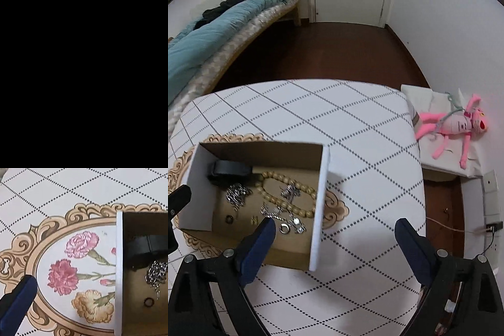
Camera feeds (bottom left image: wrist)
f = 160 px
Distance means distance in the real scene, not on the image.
How far off is the spot at [95, 195] from the spot at [14, 243]?

About 15.0 centimeters.

Estimate depth: the spot at [108, 244].

About 21.7 centimeters.

Distance from camera: which is greater, the spot at [87, 282] or the spot at [95, 195]?

The spot at [95, 195].

is the camera less than 50 centimeters away from the white tabletop seen at [126, 176]

Yes.

Distance between the spot at [22, 192] and the white tabletop seen at [126, 176] please

About 19.2 centimeters.

What's the spatial distance between the spot at [15, 247] and the spot at [145, 170]?

About 25.1 centimeters.

How far from the camera would you say the spot at [22, 192] is?

About 27.3 centimeters.

What's the depth to the spot at [145, 170]?

About 23.8 centimeters.

